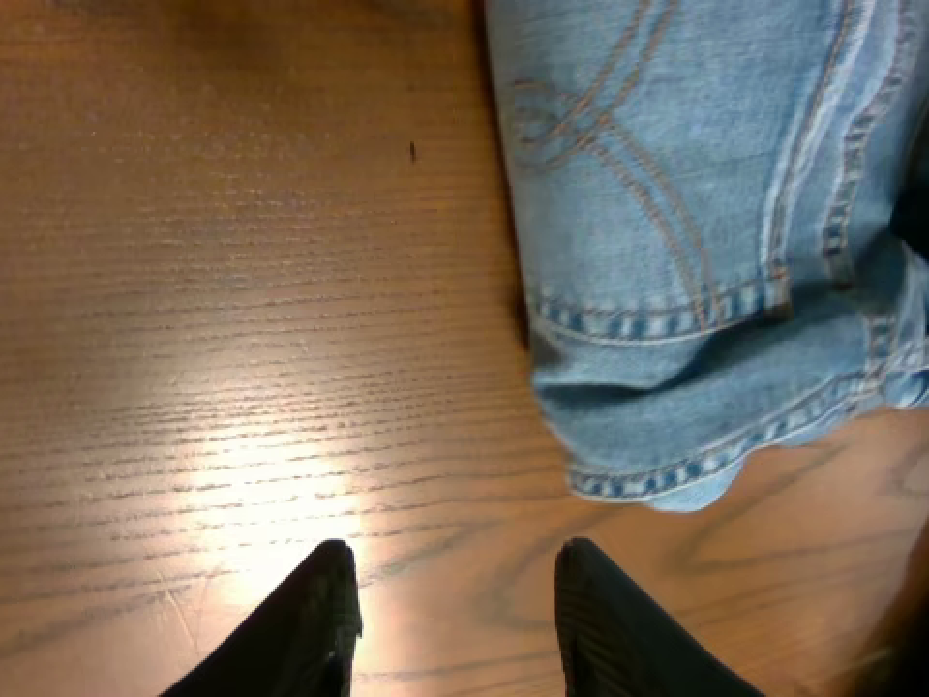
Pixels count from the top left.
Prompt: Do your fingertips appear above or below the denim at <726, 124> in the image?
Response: below

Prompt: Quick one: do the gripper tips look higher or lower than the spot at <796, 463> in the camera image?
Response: lower

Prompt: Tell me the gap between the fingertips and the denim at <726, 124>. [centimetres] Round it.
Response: approx. 15 cm

